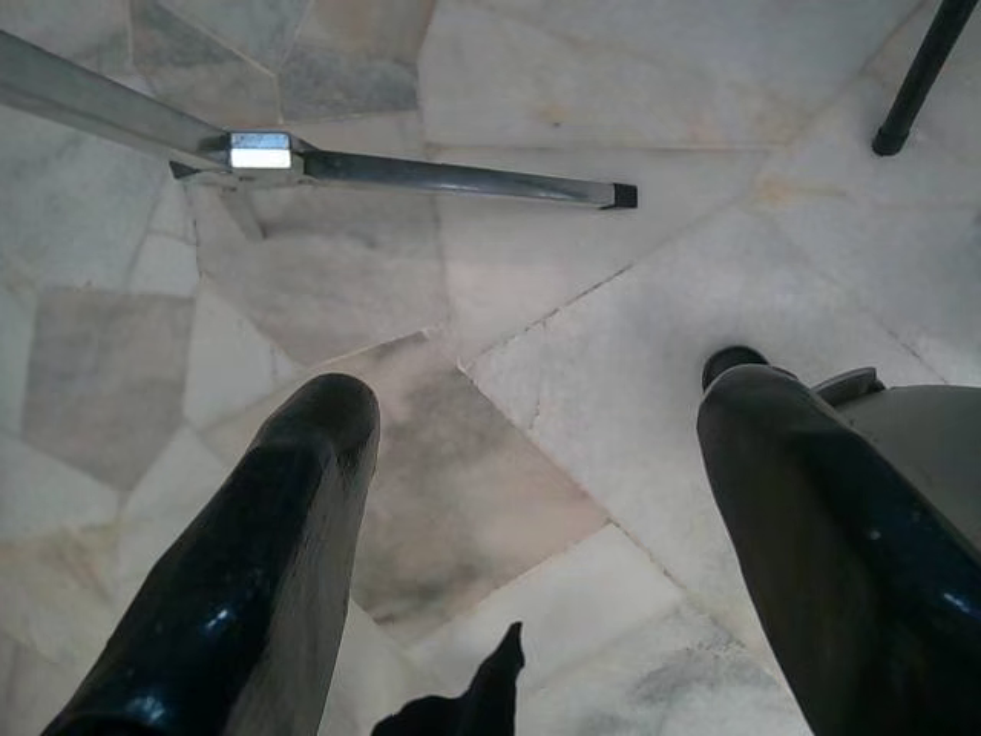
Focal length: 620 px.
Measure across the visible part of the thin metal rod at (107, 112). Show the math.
True size: about 2.4 cm
Edge pixels: (98, 133), (120, 84)
Apparent size = sqrt((120 - 98)^2 + (133 - 84)^2) = 54 px
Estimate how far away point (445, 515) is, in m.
0.69
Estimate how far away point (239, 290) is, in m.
0.71
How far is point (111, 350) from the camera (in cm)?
78.8
